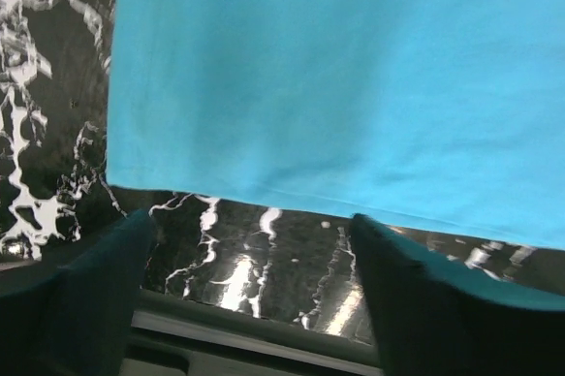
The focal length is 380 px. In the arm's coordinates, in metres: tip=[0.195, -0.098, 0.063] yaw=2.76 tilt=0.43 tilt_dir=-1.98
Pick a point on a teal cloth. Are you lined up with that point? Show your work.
Teal cloth: at (378, 79)
Spot straight below the gripper: (251, 171)
Offset right in the picture: about 0.059 m
Offset up in the picture: about 0.047 m
Picture right, in the arm's axes = (cos(yaw), sin(yaw)) = (cos(2.76), sin(2.76)) = (-0.928, 0.372)
Picture up, in the arm's axes = (-sin(yaw), cos(yaw)) = (-0.372, -0.928)
Move = offset right * picture right + offset up * picture up = 0.059 * (-0.928, 0.372) + 0.047 * (-0.372, -0.928) = (-0.072, -0.022) m
Target = tip + move = (0.195, -0.098) + (-0.072, -0.022) = (0.123, -0.120) m
Length of the move = sqrt((-0.072)^2 + (-0.022)^2) = 0.075 m
Lined up (within 0.02 m)? 0.075 >= 0.02, so no
